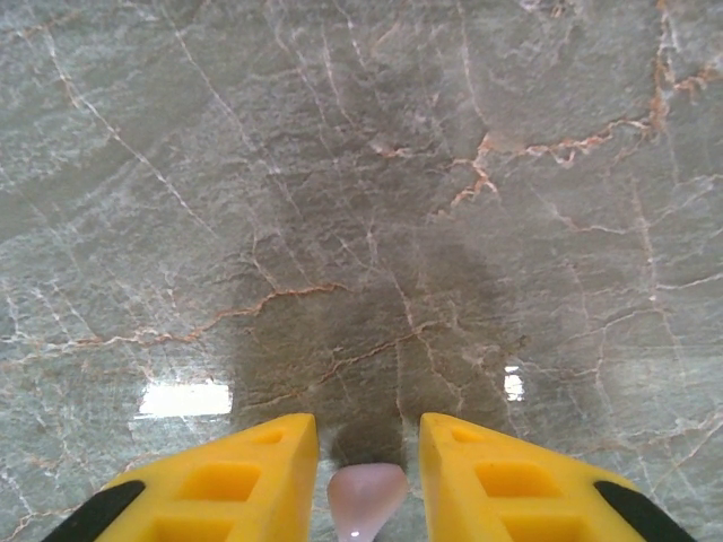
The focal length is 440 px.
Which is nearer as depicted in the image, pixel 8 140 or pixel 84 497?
pixel 8 140

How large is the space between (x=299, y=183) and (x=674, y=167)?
6.6cm

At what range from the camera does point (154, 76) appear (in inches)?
2.86

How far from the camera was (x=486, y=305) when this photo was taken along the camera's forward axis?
0.084m

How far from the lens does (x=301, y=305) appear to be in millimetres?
84

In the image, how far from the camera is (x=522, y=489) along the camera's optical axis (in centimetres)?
7.1

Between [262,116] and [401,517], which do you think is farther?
[401,517]

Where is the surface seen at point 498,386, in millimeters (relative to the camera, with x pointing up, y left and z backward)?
(-24, -27, -89)

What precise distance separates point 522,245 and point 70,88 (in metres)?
0.083

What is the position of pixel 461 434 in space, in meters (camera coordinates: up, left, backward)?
(-0.030, -0.017, -0.080)

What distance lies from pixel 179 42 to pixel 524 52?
0.056 meters

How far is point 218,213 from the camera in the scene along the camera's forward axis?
7.9 centimetres

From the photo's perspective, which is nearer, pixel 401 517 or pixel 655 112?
pixel 655 112

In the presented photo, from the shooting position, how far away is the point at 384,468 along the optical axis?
0.093 meters

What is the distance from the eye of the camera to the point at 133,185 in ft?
0.255

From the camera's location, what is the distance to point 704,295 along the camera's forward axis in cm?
8.4

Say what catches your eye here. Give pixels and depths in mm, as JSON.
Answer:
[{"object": "pale lavender earbud", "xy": [367, 501], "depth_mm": 88}]
